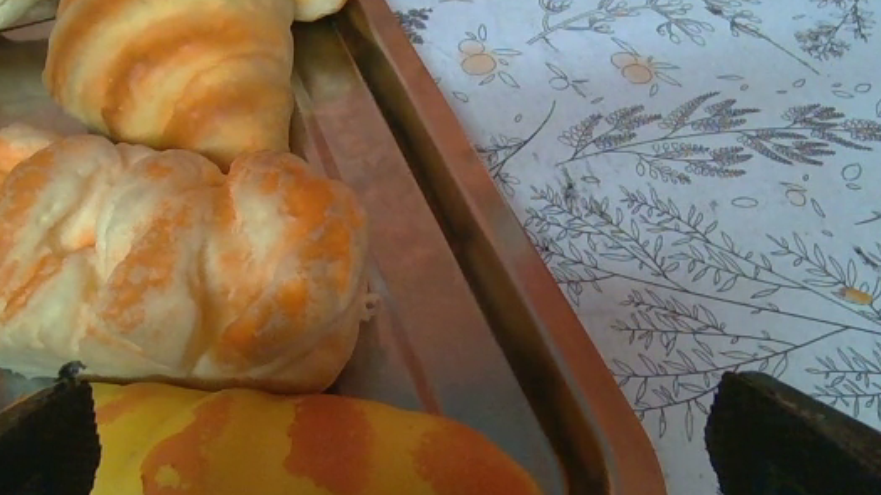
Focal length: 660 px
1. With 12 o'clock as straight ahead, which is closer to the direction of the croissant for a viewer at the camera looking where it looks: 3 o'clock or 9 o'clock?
9 o'clock
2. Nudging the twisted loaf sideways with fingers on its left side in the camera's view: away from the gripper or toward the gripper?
toward the gripper
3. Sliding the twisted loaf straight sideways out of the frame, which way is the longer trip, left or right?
right
